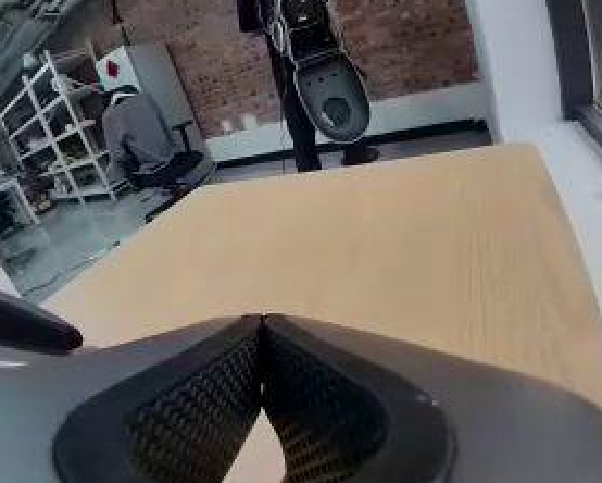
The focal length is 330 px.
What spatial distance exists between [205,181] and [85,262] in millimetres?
1356

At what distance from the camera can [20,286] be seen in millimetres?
2373

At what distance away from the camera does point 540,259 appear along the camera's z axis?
22.7 centimetres

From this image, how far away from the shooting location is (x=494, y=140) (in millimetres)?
1744

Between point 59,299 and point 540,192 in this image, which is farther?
point 59,299

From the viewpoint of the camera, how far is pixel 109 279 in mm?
434

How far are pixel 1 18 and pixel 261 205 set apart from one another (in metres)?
4.93

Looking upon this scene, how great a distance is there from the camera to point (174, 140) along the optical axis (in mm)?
2497

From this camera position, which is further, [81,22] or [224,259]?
[81,22]

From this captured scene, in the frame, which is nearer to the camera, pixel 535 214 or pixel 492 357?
pixel 492 357

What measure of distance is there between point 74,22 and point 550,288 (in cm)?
487.8

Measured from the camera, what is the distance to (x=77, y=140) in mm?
3769

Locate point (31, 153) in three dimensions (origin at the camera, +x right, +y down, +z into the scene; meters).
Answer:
(-4.224, -1.167, 4.004)

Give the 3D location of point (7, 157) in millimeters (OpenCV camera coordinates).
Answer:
(-5147, -1185, 4309)

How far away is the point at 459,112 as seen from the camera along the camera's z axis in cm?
222.2

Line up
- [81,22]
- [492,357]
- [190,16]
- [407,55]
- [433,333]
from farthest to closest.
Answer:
[81,22] → [190,16] → [407,55] → [433,333] → [492,357]

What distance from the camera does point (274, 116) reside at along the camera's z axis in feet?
9.30

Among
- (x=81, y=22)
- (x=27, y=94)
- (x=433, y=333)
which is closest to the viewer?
(x=433, y=333)

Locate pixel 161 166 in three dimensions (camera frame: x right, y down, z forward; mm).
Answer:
(-1096, -560, 2379)

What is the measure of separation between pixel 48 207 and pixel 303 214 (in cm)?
589.9

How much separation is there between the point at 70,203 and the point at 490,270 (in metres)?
5.49

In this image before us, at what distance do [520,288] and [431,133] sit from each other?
2.51m

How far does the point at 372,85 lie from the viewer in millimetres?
2335
